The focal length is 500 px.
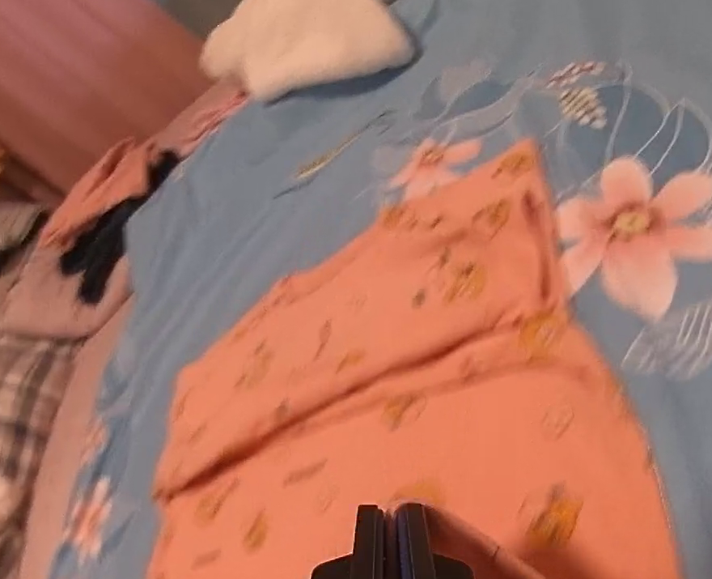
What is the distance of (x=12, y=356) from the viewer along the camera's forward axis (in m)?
0.960

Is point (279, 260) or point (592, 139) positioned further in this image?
point (279, 260)

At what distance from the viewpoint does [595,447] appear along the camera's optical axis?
0.165 metres

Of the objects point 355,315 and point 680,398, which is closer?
point 680,398

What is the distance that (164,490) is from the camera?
35.6cm

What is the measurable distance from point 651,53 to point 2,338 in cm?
132.6

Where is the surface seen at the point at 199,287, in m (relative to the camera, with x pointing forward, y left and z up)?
(0.575, 0.185, 0.007)

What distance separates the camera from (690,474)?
134 millimetres

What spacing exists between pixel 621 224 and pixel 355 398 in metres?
0.173

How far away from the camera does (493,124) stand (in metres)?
0.364

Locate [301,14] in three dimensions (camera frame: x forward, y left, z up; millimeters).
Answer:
(579, 74, 362)

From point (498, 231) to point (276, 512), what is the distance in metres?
0.206

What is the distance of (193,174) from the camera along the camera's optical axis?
0.755 meters

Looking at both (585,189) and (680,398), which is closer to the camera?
(680,398)

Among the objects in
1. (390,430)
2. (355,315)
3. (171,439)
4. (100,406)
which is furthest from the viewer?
(100,406)

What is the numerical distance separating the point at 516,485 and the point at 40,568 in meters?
0.745

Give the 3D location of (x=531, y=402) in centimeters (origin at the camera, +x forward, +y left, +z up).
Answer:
(19.9, -7.4, -4.6)

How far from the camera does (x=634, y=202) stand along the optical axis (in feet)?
0.740

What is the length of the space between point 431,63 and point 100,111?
135.9 centimetres

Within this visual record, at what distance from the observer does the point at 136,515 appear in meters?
0.406

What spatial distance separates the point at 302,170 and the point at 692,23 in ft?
1.450

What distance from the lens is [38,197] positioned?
5.278ft

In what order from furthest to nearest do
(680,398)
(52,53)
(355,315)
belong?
(52,53), (355,315), (680,398)
